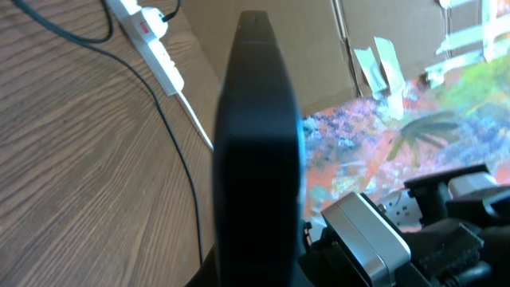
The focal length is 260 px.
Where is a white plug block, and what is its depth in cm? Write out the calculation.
Pixel: (144, 26)
Endpoints: (137, 50), (166, 31)
Span in the image = sqrt((166 - 137)^2 + (50 - 31)^2) = 35 px
Actual span ≈ 6.0 cm
Distance from the camera = focal length * actual span / span in the image = 260 * 6.0 / 35 = 44.6 cm
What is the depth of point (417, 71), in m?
0.891
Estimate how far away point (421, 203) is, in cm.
42.8
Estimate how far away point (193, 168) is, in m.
0.503
